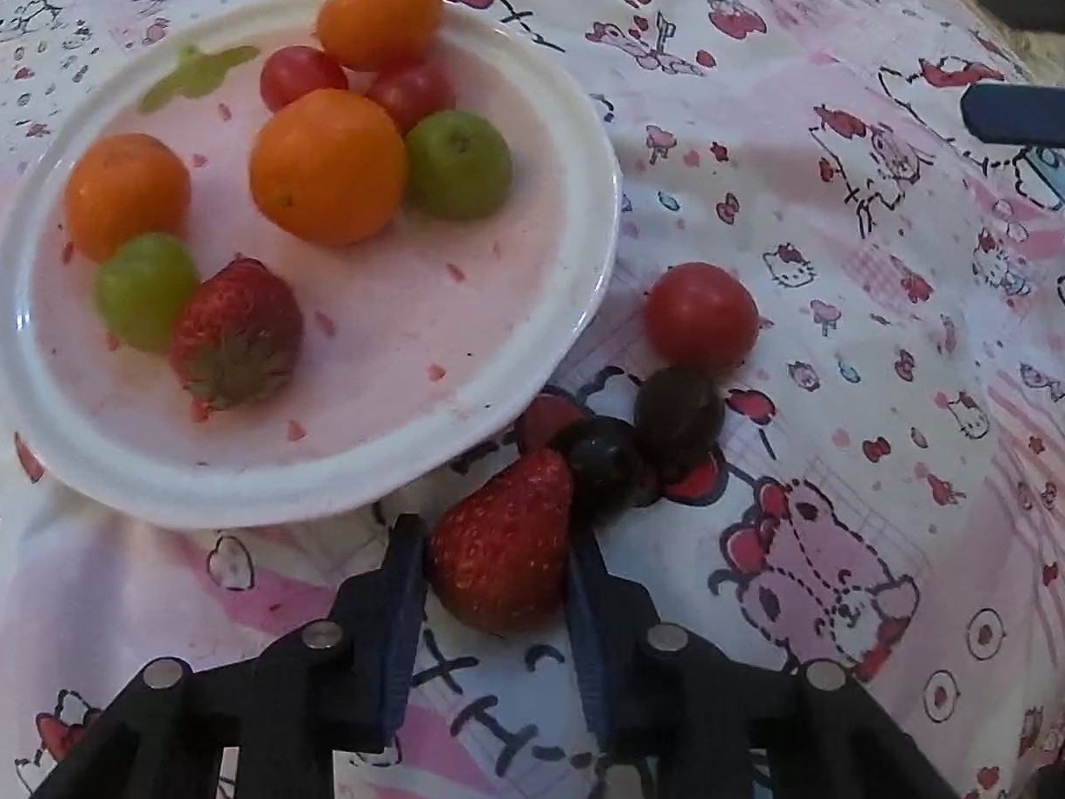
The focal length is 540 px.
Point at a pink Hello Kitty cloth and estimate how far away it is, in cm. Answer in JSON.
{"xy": [920, 507], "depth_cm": 11.4}
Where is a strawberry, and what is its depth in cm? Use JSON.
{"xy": [499, 546], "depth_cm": 10.2}
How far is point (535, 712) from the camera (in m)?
0.101
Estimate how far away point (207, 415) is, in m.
0.126
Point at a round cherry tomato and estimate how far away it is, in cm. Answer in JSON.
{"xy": [697, 311], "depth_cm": 12.6}
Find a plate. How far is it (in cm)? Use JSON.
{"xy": [437, 330], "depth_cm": 14.2}
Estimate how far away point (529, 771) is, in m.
0.092
